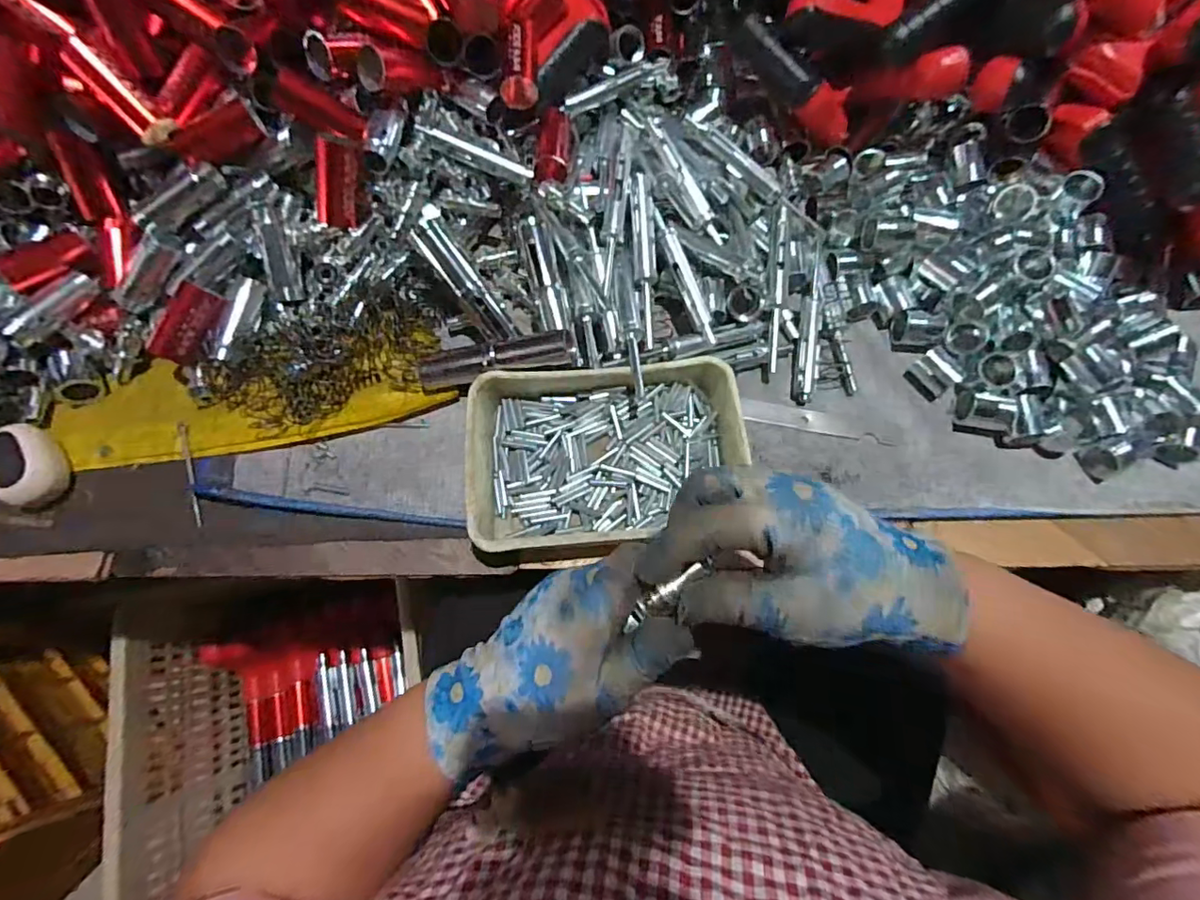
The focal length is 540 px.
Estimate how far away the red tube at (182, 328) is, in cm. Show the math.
Edges: (204, 287), (164, 359)
Real size ~ 6.4 cm
Apparent size = sqrt((204 - 164)**2 + (359 - 287)**2) = 82 px
Depth = focal length * real size / apparent size = 540 * 6.4 / 82 = 42.1 cm
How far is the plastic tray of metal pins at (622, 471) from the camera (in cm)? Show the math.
Edges: (464, 460), (751, 460)
Real size ~ 21.8 cm
Apparent size = 751 - 464 = 287 px
Depth = focal length * real size / apparent size = 540 * 21.8 / 287 = 41.0 cm
